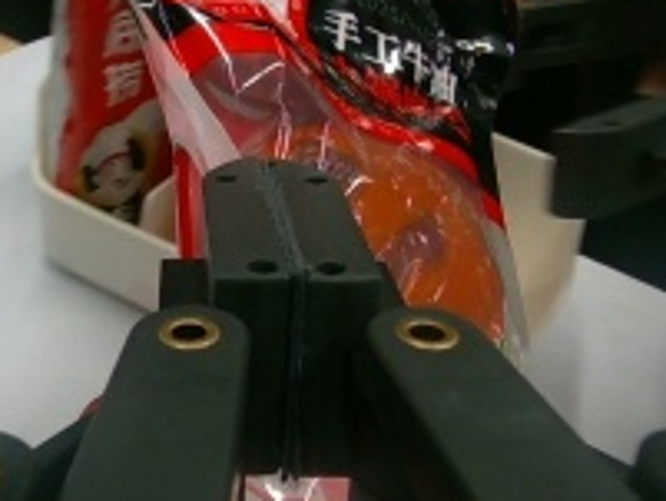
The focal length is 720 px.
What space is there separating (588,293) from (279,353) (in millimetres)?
415

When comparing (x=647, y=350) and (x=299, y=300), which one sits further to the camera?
(x=647, y=350)

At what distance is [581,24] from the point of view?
0.23 meters

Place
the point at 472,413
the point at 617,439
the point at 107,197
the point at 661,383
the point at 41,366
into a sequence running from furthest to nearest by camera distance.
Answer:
the point at 661,383 → the point at 617,439 → the point at 107,197 → the point at 41,366 → the point at 472,413

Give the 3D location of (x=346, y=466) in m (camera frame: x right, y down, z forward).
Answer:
(0.001, 0.026, 0.089)

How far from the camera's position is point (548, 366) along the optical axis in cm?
39.7

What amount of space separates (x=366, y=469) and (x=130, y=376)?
1.22 inches

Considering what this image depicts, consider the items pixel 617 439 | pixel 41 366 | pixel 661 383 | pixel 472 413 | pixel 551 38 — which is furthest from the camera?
pixel 661 383

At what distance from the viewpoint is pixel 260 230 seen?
0.306ft

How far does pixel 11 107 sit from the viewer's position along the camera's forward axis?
1.448 feet

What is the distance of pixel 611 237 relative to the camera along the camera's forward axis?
0.52 metres

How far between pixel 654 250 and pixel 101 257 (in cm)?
38.0

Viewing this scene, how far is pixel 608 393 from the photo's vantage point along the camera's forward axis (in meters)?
0.40

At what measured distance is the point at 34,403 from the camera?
27.3cm

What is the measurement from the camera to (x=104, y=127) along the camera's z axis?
0.29 meters

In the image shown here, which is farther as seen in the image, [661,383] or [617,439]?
[661,383]

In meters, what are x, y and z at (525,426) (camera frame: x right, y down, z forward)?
(0.016, 0.015, 0.065)

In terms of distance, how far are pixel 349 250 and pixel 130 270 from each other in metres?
0.24

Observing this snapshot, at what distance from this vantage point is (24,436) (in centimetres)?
26.0

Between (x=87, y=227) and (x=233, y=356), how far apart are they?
0.25 metres

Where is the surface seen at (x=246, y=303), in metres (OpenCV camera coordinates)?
(-0.010, 0.006, 0.083)

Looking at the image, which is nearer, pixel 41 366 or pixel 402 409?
pixel 402 409

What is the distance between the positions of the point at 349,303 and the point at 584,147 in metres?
0.11
